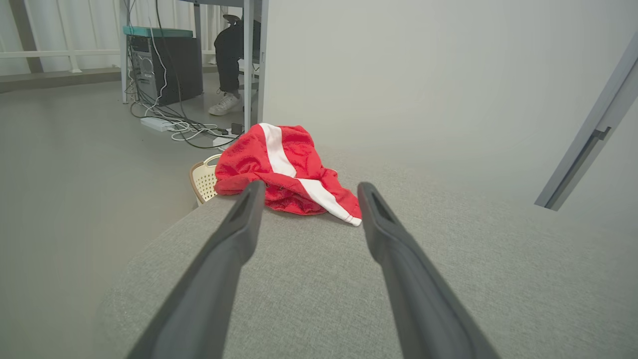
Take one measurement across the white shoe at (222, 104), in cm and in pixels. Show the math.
True span ≈ 23.9 cm
Edges: (209, 110), (238, 98)
Span in the image = √((238 − 209)² + (110 − 98)²) = 31 px
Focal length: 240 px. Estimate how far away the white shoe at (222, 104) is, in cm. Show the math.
Distance = focal length × true span / span in the image = 240 × 23.9 / 31 = 185.0 cm
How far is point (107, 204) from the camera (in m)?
0.970
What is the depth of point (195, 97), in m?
2.117
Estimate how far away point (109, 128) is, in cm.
153.5
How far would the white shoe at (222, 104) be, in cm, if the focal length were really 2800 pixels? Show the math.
Distance = focal length × true span / span in the image = 2800 × 23.9 / 31 = 2158.7 cm
